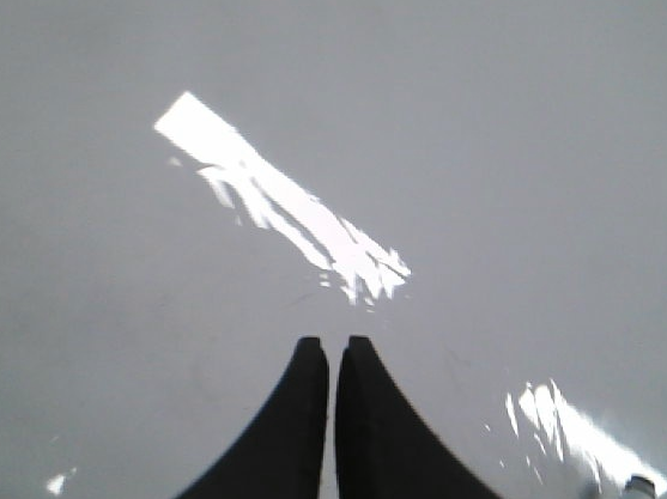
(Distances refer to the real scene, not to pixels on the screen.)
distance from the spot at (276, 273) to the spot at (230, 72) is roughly 8.7 cm
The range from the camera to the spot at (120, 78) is 22.0 cm.
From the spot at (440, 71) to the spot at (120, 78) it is 16.2 cm.
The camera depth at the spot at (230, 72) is 24.2 cm.
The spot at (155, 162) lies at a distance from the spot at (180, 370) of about 8.1 cm.
